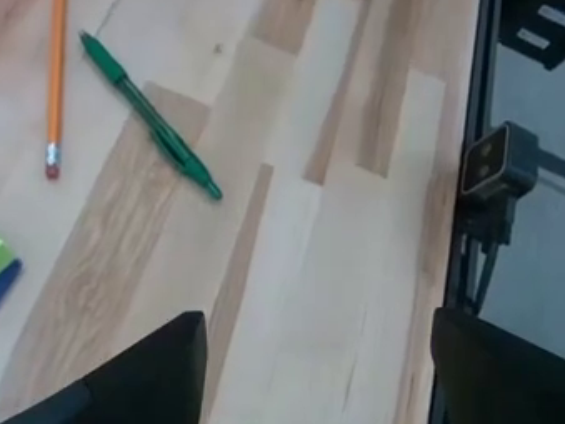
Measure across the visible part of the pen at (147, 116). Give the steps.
Physical span ~ 14.1 cm
Edge pixels: (80, 36), (216, 199)
Span in pixels = sqrt((216 - 80)**2 + (199 - 36)**2) = 212 px
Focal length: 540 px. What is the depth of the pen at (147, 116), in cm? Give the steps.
Distance from the camera = focal length * physical span / span in pixels = 540 * 14.1 / 212 = 35.9 cm
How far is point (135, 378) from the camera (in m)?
0.07
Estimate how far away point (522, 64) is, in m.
1.82
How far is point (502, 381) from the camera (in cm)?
7.9
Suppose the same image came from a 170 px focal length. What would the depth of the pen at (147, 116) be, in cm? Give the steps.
Distance from the camera = focal length * physical span / span in pixels = 170 * 14.1 / 212 = 11.3 cm
